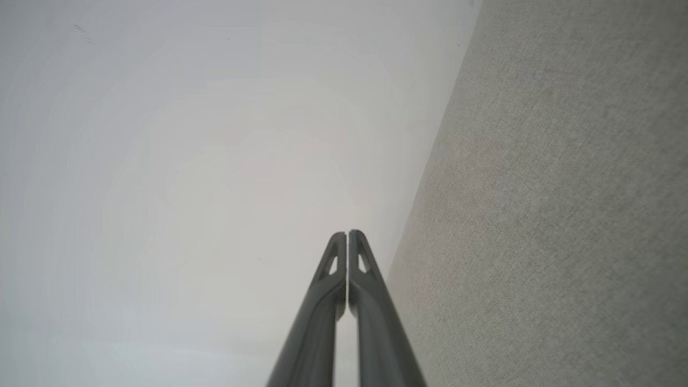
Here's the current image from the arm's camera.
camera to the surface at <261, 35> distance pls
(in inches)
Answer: 17.2 inches
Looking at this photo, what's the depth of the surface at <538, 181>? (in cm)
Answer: 18.2 centimeters
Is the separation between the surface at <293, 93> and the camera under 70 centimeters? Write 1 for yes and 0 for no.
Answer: 1
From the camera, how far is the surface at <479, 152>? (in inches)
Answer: 10.2 inches
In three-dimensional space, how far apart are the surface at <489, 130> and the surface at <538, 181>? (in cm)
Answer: 8.3 centimeters
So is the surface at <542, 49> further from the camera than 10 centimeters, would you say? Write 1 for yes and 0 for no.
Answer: 1
